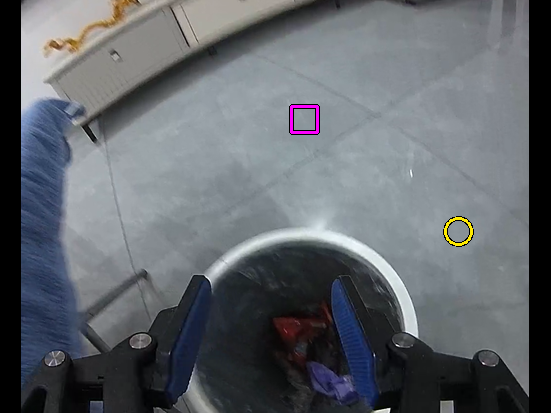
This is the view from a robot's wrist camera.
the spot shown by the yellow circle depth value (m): 0.559
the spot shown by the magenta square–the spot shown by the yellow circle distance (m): 0.551
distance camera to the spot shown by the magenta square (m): 0.895
